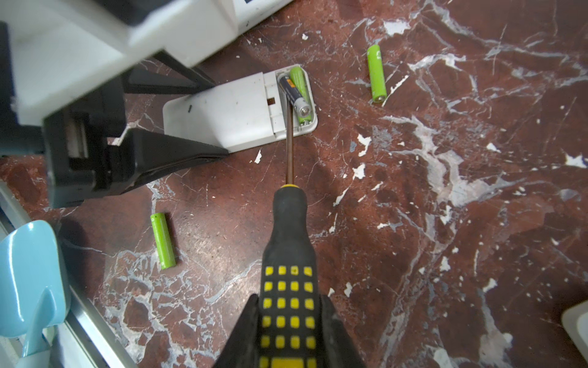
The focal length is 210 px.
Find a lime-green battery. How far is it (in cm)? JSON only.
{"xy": [158, 217], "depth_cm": 17.2}
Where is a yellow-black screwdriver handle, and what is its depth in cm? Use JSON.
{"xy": [288, 336], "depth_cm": 6.7}
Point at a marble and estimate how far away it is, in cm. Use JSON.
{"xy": [444, 178], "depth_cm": 15.3}
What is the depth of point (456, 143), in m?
0.155
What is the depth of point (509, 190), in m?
0.145
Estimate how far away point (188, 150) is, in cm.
13.2
